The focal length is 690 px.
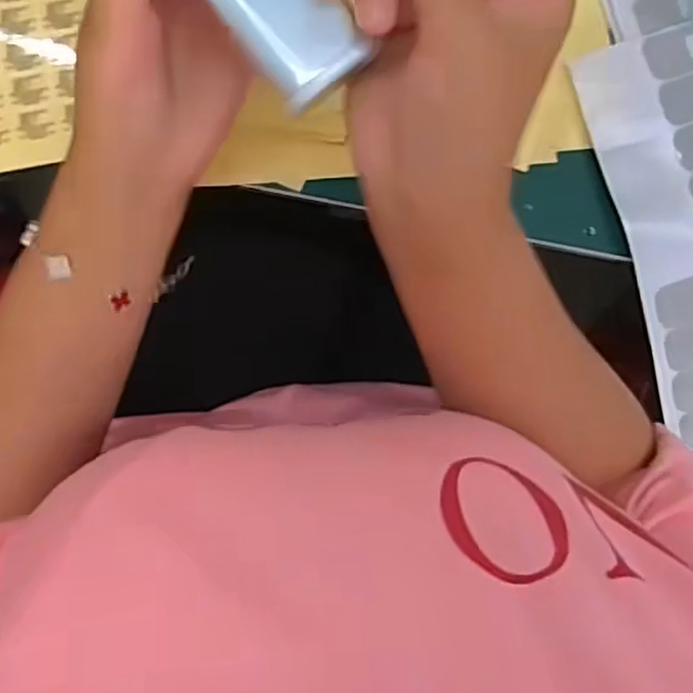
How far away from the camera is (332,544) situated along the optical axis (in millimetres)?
251

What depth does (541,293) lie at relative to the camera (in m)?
0.280

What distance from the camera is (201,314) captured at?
44.5cm

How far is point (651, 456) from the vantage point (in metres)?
0.342

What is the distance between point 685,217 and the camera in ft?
1.237

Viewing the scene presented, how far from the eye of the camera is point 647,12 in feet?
1.177

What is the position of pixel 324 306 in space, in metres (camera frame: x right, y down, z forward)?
(-0.015, -0.034, 0.446)

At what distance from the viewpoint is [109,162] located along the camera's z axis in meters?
0.246

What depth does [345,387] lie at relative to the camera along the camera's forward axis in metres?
0.442

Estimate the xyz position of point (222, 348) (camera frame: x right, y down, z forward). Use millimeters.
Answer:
(-81, -7, 451)

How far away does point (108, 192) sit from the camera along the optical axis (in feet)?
0.833
